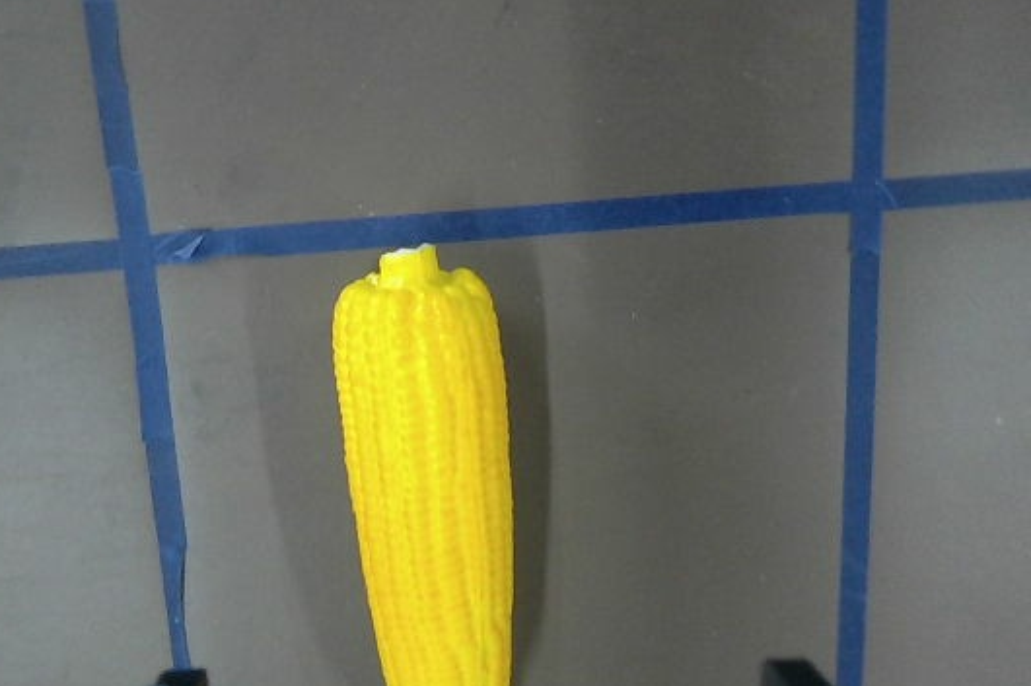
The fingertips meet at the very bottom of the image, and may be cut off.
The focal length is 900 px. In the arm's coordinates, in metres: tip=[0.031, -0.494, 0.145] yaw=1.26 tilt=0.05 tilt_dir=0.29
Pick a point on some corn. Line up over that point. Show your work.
Corn: at (419, 360)
Spot straight below the gripper: (445, 502)
Offset right in the picture ~ -0.006 m
Offset up in the picture ~ 0.043 m
Picture right, in the arm's axes = (cos(yaw), sin(yaw)) = (cos(1.26), sin(1.26)) = (0.306, 0.952)
Picture up, in the arm's axes = (-sin(yaw), cos(yaw)) = (-0.952, 0.306)
Move = offset right * picture right + offset up * picture up = -0.006 * (0.306, 0.952) + 0.043 * (-0.952, 0.306) = (-0.043, 0.007) m
Goal = tip + move = (0.031, -0.494) + (-0.043, 0.007) = (-0.012, -0.487) m
Length of the move = sqrt((-0.043)**2 + 0.007**2) = 0.044 m
Already lined up (within 0.02 m)? 0.044 >= 0.02, so no
